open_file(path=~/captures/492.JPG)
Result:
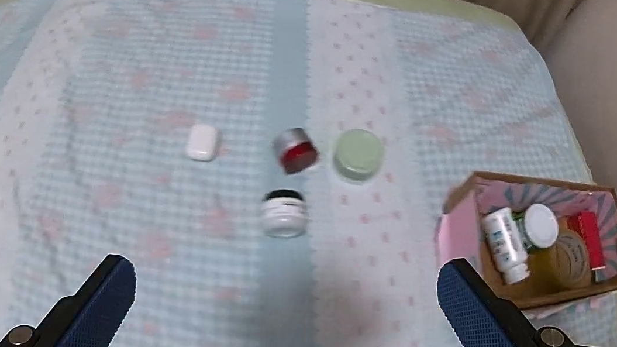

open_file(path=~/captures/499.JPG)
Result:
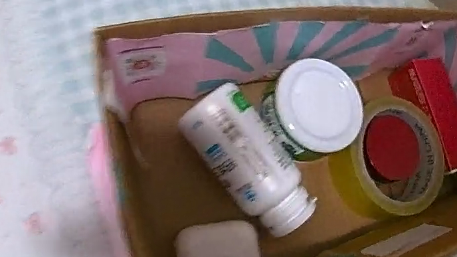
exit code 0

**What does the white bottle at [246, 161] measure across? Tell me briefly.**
The breadth of the white bottle at [246, 161] is about 5 centimeters.

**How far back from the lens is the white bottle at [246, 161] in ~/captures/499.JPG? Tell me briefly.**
The depth of the white bottle at [246, 161] in ~/captures/499.JPG is 28 centimeters.

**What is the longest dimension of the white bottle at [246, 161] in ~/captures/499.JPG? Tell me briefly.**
Physically, the white bottle at [246, 161] in ~/captures/499.JPG is about 11 centimeters in length.

